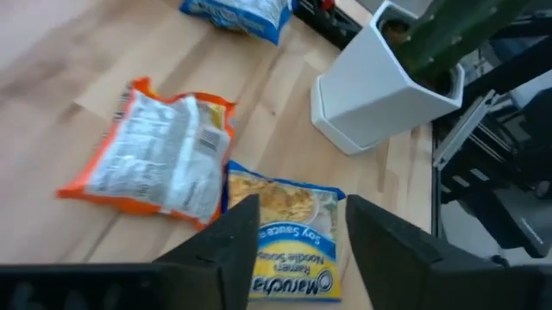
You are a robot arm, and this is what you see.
In this image, the depth of pixel column 498, row 222 is roughly 103.9cm.
In this image, the depth of the green plant near column 424, row 53 is roughly 27.8cm.
In this image, the depth of pixel column 40, row 51 is roughly 24.8cm.
In this image, the depth of pixel column 510, row 89 is roughly 43.3cm.
